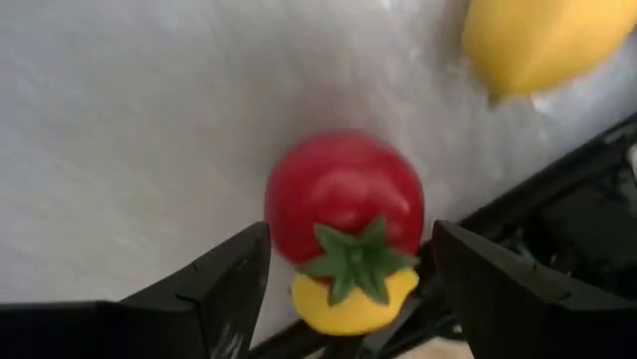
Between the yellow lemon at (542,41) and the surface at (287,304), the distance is 211mm.
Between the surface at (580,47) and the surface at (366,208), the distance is 85mm.
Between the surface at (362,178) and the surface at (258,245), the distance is 48mm.
